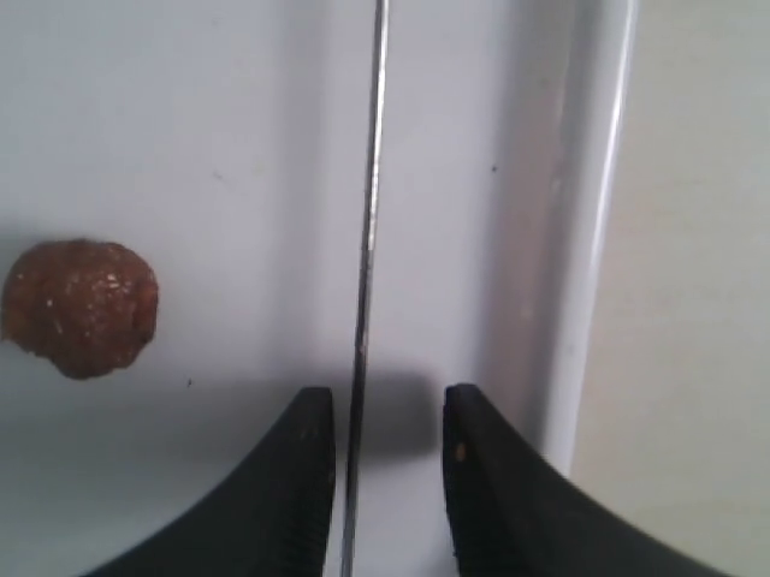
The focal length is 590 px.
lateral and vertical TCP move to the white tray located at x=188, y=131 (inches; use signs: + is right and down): -1.5, -2.3
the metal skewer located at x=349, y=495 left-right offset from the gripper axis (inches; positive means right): -0.3
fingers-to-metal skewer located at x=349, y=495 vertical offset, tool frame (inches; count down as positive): 0.7
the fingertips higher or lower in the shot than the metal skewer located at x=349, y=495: higher
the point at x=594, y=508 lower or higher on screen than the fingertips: lower
